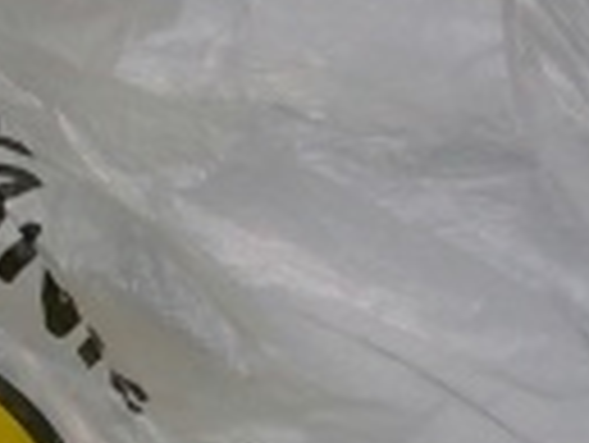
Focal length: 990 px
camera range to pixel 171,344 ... 197 mm
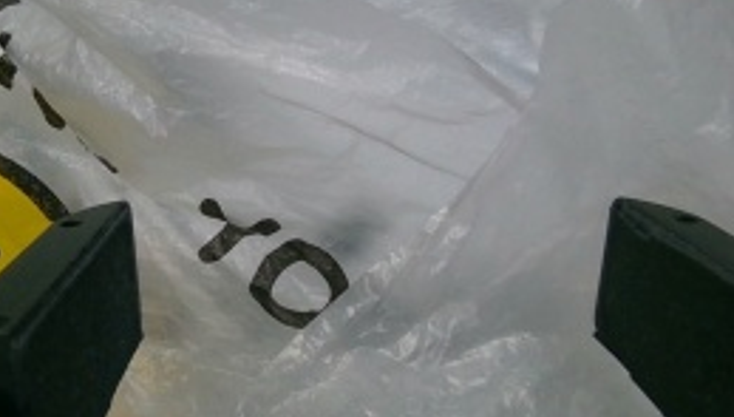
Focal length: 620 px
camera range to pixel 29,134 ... 165 mm
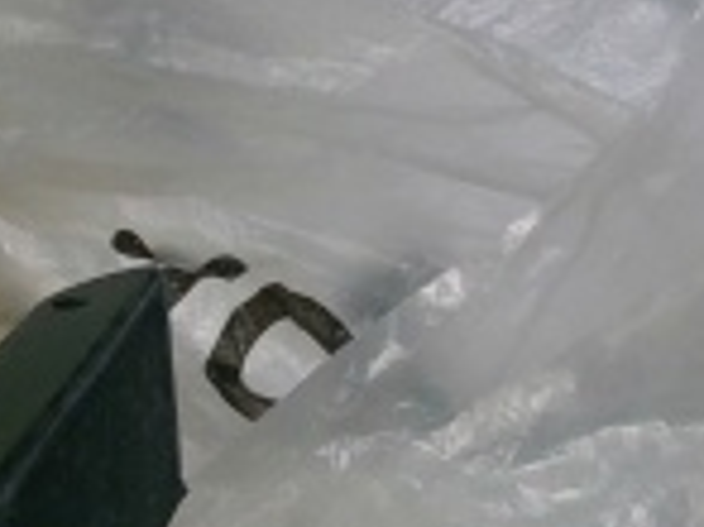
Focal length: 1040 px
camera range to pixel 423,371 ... 175 mm
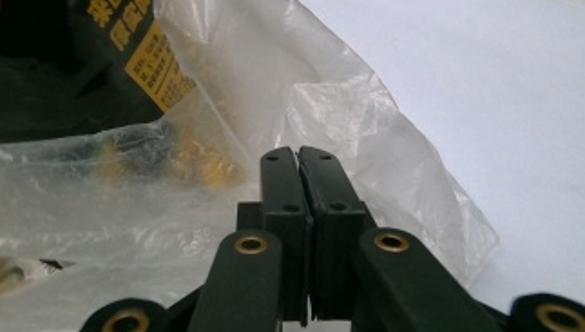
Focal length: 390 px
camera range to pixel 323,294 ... 81 mm
